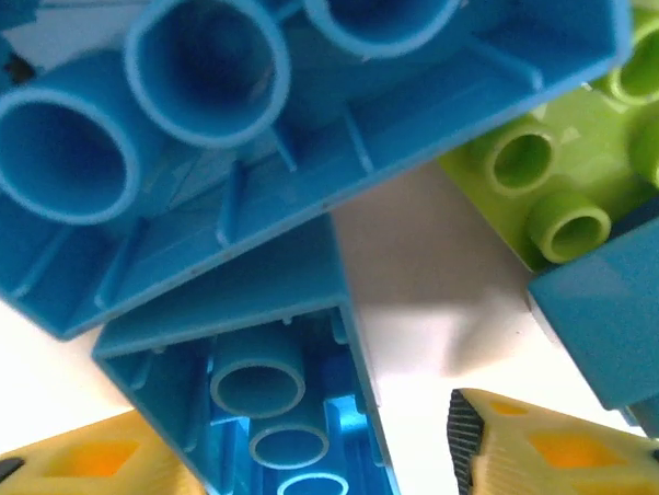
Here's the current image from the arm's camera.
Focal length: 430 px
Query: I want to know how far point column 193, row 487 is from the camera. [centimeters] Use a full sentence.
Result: In camera coordinates, point column 193, row 487 has a depth of 7.2 cm.
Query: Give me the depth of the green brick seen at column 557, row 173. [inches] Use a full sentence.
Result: From the lens, the green brick seen at column 557, row 173 is about 2.2 in away.
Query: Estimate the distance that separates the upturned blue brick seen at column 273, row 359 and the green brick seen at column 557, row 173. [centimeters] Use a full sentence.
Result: The distance from the upturned blue brick seen at column 273, row 359 to the green brick seen at column 557, row 173 is 4.5 cm.
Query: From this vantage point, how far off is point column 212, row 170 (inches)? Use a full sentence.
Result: The depth of point column 212, row 170 is 2.2 in.
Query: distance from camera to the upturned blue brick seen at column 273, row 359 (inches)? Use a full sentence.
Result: The distance from the camera to the upturned blue brick seen at column 273, row 359 is 2.3 in.
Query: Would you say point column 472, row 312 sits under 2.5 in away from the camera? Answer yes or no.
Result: No.
